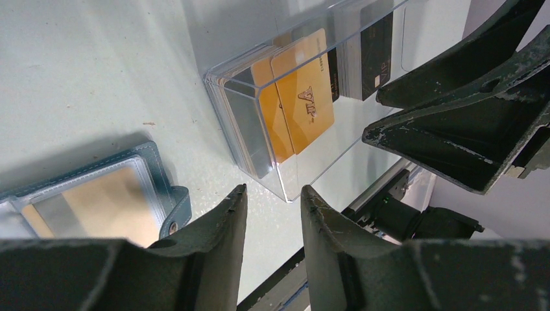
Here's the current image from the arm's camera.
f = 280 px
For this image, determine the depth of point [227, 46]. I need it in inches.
8
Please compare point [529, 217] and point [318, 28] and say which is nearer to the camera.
point [318, 28]
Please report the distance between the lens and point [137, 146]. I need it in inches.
7
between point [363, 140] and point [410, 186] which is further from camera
point [410, 186]
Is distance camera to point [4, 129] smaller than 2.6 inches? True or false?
false
